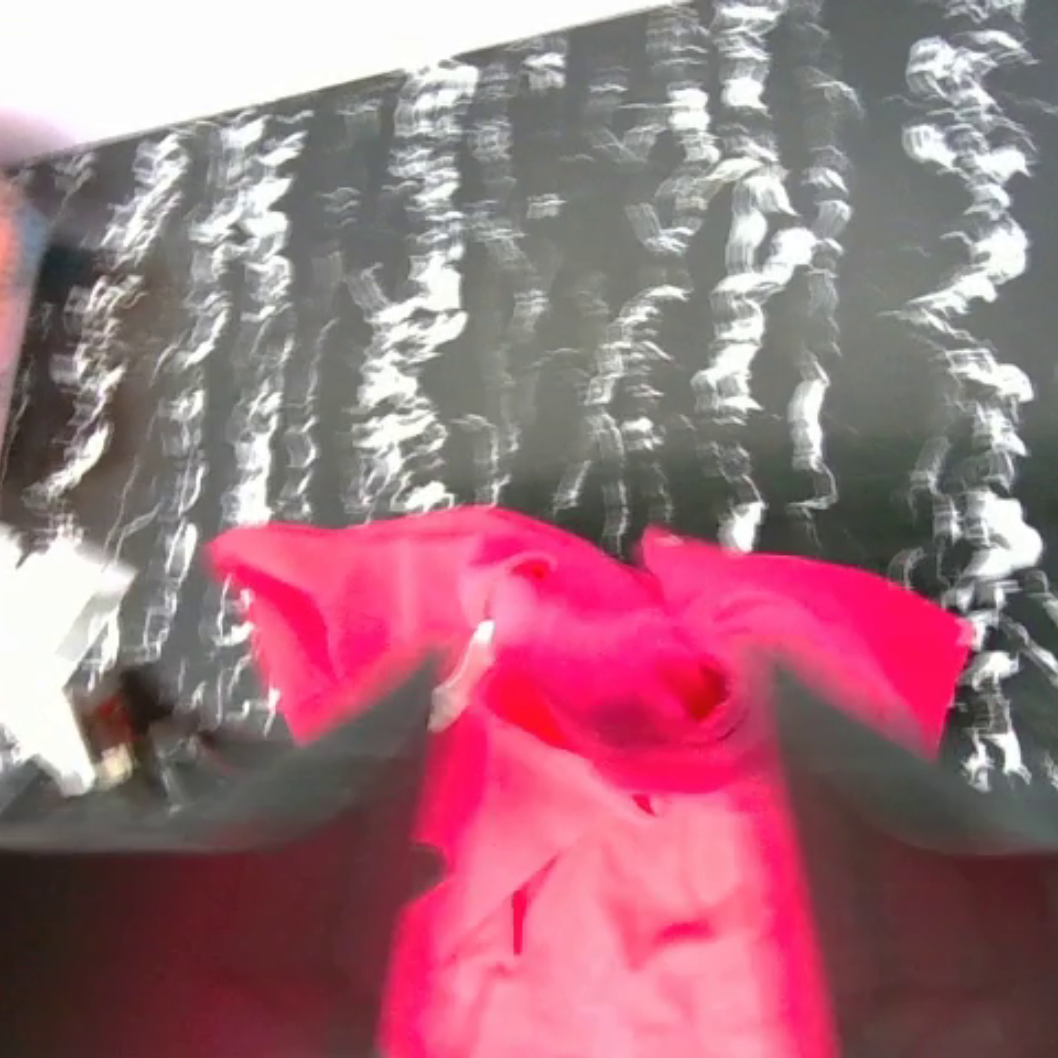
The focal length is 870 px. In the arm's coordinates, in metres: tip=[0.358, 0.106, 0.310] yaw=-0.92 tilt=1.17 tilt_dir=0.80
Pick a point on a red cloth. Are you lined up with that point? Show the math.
Red cloth: pixel (618, 904)
Spot straight below the gripper: (808, 734)
Offset right in the image ≈ -0.098 m
Offset up in the image ≈ -0.080 m
Image right, in the arm's axes = (cos(yaw), sin(yaw)) = (cos(-0.92), sin(-0.92)) = (0.606, -0.796)
Image up, in the arm's axes = (-sin(yaw), cos(yaw)) = (0.796, 0.606)
Move = offset right × image right + offset up × image up = -0.098 × (0.606, -0.796) + (-0.080) × (0.796, 0.606) = (-0.123, 0.030) m
Target = tip + move = (0.358, 0.106) + (-0.123, 0.030) = (0.235, 0.136) m
Length of the move = √((-0.123)² + 0.030²) = 0.127 m
Lined up (within 0.02 m)? 0.127 ≥ 0.02, so no
